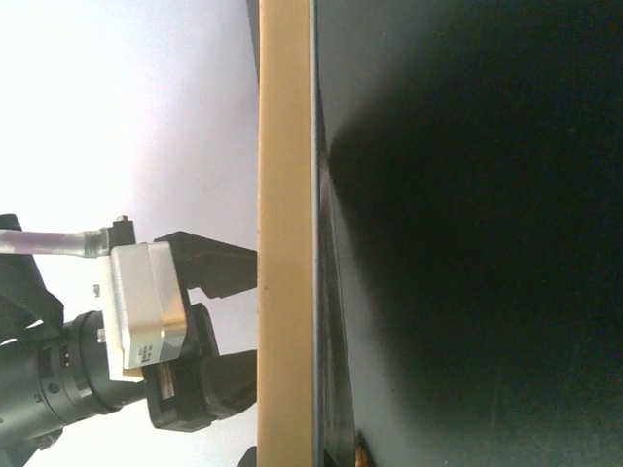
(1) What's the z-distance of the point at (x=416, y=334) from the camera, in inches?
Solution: approximately 7.2 inches
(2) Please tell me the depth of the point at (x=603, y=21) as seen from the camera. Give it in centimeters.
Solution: approximately 8.5 centimeters
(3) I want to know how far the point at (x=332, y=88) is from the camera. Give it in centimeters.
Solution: approximately 23.5 centimeters
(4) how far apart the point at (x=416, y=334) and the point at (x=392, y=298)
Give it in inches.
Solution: approximately 0.9 inches
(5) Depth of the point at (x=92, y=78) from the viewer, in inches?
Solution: approximately 18.9 inches
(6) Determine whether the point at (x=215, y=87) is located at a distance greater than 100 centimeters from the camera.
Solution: no
